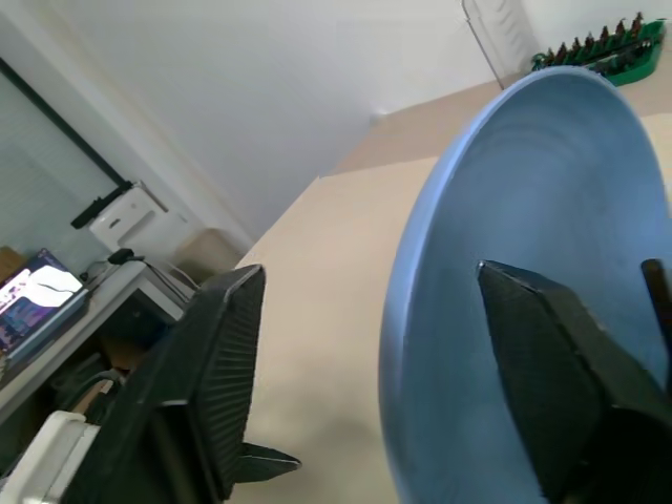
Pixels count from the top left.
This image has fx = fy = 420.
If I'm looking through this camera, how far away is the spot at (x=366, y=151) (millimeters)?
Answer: Roughly 793 mm from the viewpoint.
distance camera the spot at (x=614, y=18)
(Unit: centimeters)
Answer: 53.6 cm.
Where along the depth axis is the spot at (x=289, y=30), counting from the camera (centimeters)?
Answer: Depth: 83.4 cm.
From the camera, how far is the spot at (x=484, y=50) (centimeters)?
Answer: The depth is 58.8 cm.
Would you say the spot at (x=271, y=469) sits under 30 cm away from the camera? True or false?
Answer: True.
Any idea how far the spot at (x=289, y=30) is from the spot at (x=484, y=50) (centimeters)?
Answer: Approximately 42.2 cm.
